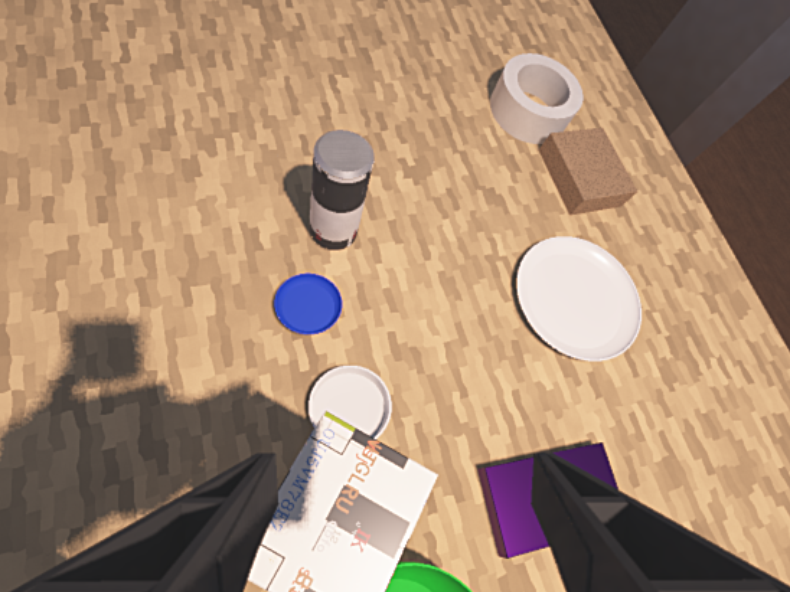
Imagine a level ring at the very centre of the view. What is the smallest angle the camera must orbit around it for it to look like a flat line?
64°
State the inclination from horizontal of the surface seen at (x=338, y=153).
0°
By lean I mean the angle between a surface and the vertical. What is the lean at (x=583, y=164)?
90°
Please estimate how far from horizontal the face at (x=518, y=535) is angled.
0°
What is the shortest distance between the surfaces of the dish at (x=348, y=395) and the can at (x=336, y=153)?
5 inches
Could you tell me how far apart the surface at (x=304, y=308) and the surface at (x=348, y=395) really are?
4 inches
